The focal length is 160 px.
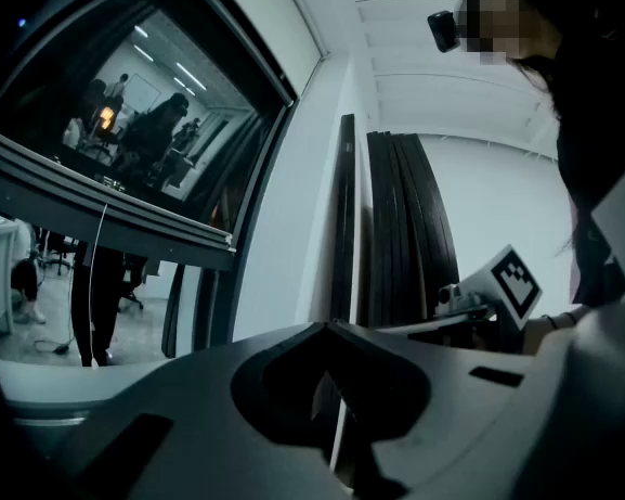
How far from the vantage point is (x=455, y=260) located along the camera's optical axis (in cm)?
45.8

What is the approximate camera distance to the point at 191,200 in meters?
0.45

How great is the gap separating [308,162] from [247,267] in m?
0.44

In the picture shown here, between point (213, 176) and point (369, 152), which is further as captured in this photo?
point (369, 152)

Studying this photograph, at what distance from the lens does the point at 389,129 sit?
1.38 meters

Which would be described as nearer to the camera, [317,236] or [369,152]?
[317,236]

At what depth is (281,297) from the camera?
0.49m

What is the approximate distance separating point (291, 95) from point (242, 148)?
17.68 inches

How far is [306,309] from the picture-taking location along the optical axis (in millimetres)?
479

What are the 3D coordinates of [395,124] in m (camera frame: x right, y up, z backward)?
(0.902, 1.379, -1.376)

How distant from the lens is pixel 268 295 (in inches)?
19.89

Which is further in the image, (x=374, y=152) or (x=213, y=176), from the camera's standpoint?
(x=374, y=152)

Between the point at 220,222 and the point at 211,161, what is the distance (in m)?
0.22

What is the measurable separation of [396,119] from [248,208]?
1881 millimetres

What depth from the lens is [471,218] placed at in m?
1.11

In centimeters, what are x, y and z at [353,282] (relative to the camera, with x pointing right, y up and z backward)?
(13.1, -10.5, -50.8)

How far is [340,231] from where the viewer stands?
0.54 metres

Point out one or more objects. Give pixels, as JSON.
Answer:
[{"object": "bar", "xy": [100, 204]}]
